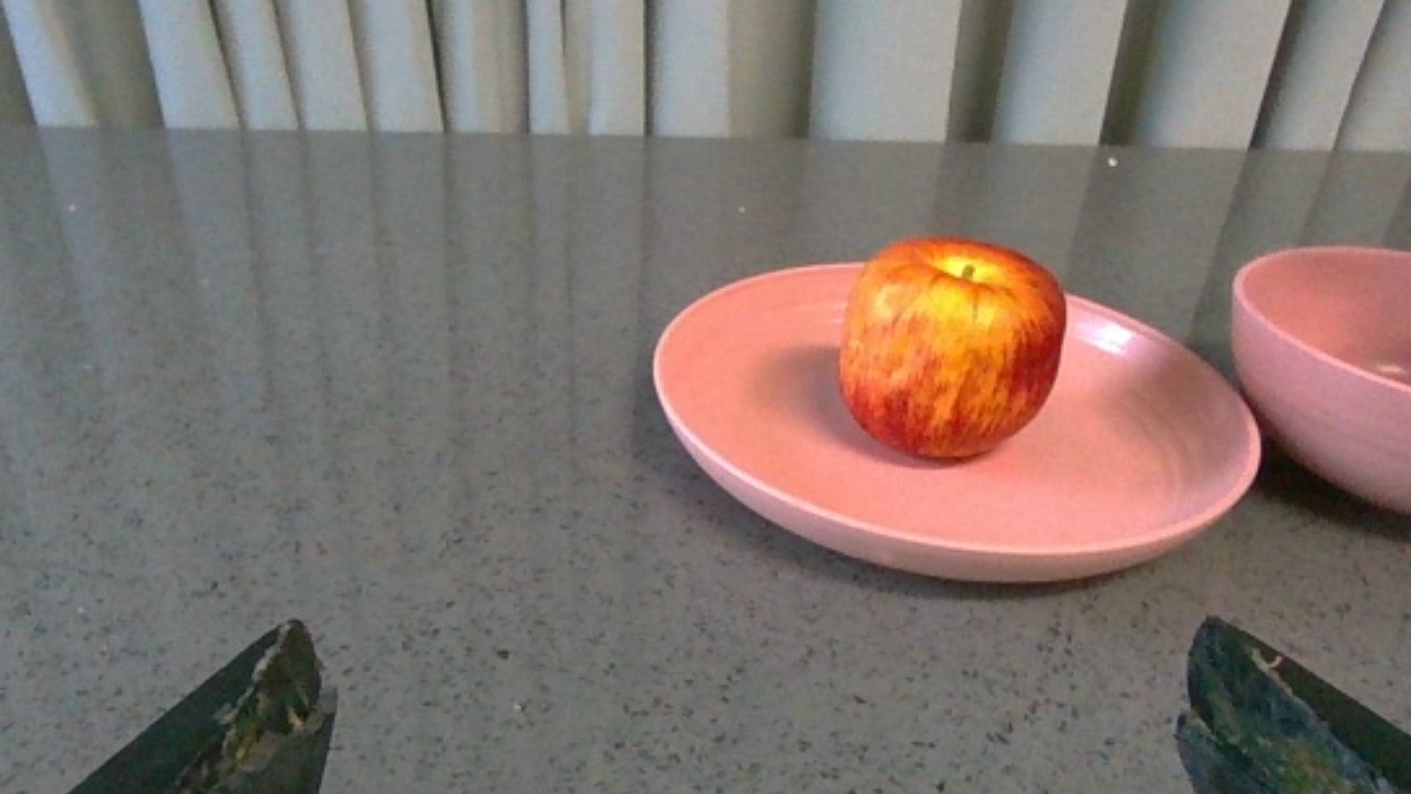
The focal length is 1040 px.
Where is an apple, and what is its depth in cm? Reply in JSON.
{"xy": [950, 343], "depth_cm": 30.6}
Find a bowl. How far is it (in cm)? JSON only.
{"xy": [1350, 336], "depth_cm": 38.8}
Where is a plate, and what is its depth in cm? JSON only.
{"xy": [1137, 455], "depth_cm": 34.7}
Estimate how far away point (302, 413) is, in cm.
37.4
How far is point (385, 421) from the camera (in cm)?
36.9
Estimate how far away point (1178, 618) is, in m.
0.281
